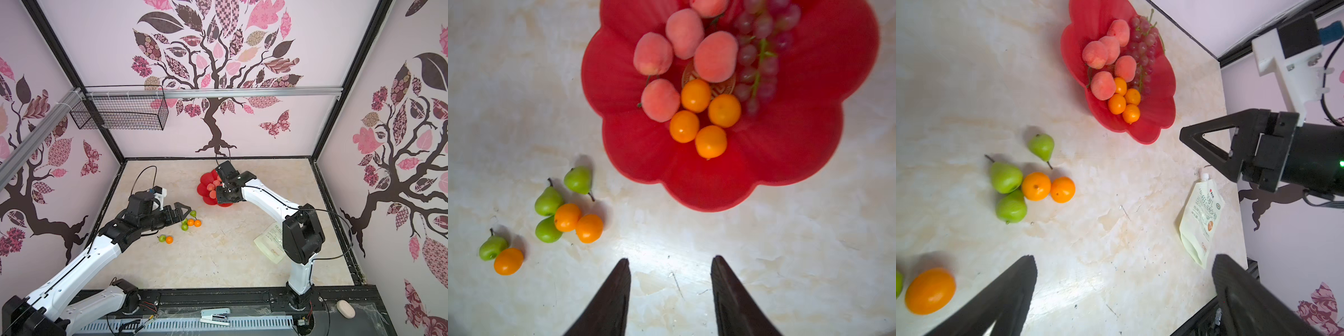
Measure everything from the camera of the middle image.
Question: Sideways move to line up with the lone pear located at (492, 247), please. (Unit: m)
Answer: Something like 0.253m to the left.

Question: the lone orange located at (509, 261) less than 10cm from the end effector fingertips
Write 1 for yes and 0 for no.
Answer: 0

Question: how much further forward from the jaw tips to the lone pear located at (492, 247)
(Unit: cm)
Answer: 12.9cm.

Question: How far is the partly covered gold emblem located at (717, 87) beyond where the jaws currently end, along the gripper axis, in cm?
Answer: The partly covered gold emblem located at (717, 87) is 15.8cm ahead.

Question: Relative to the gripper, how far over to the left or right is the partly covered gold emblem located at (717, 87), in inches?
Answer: It's 2.1in to the right.

